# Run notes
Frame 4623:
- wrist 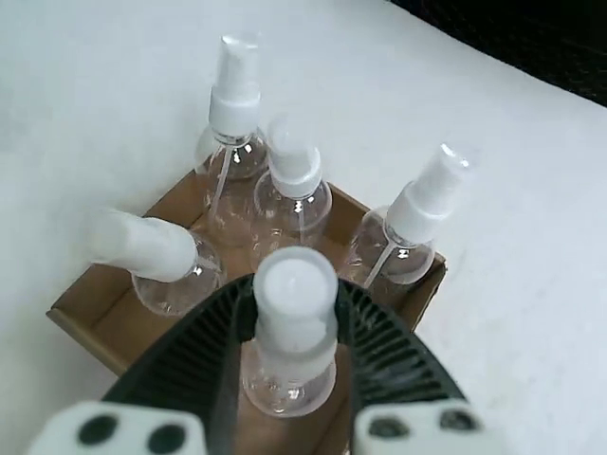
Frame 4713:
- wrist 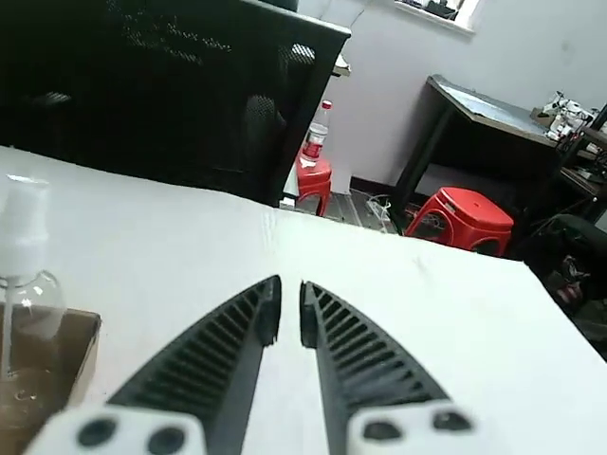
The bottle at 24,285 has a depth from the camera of 18.8 centimetres.
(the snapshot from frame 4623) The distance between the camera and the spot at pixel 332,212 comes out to 27.6 centimetres.
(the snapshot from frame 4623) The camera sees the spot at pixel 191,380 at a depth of 8.8 centimetres.
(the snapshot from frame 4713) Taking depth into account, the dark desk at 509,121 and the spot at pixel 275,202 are 141.7 centimetres apart.
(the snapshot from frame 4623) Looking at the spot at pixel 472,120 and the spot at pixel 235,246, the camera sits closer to the spot at pixel 235,246.
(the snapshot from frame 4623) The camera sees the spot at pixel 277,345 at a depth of 12.7 centimetres.
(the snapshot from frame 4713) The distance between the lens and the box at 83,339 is 25.1 centimetres.
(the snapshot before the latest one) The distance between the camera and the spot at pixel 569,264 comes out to 32.3 centimetres.
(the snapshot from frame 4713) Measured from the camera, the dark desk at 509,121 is 175.6 centimetres away.
